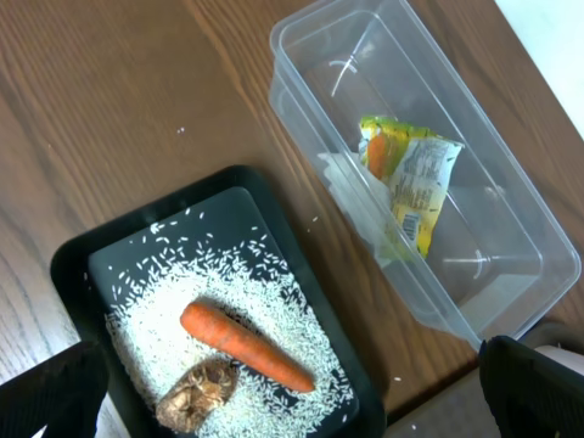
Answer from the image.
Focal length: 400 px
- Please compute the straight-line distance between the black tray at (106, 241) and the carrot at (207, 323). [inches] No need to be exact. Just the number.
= 4
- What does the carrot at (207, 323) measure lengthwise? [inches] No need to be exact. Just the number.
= 5
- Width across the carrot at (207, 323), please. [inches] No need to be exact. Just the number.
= 1
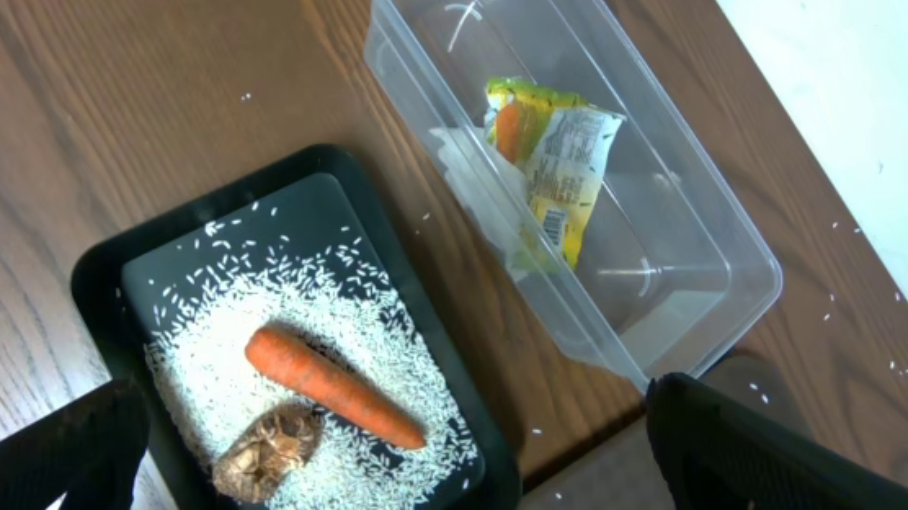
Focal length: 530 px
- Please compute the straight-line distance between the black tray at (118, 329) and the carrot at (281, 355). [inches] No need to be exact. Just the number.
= 4
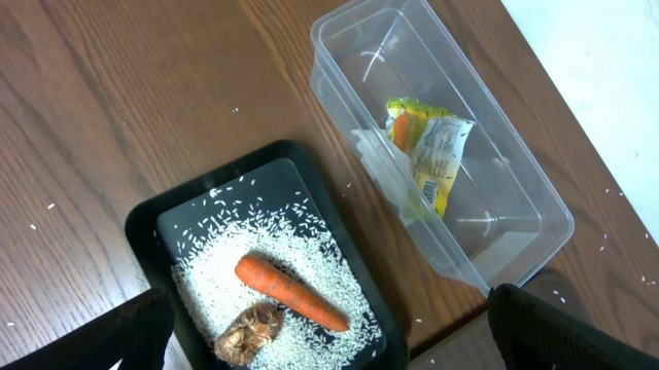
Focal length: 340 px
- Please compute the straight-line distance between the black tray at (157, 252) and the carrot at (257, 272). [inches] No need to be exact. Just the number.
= 4
